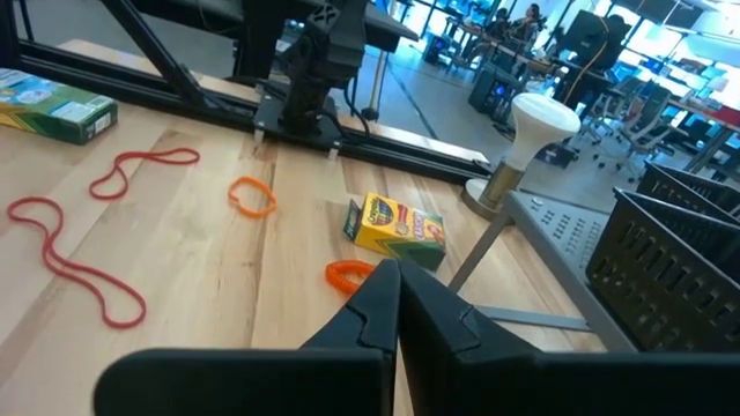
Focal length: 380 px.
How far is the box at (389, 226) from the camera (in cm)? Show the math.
Actual size ≈ 11.2 cm
Opposite edges: (348, 213), (444, 245)
Size in the image = √((444 − 348)² + (245 − 213)²) = 101 px
Distance from the camera = focal length × actual size / size in the image = 380 × 11.2 / 101 = 42.1 cm
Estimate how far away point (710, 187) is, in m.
0.329
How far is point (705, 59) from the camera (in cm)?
365.9
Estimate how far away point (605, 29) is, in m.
3.398
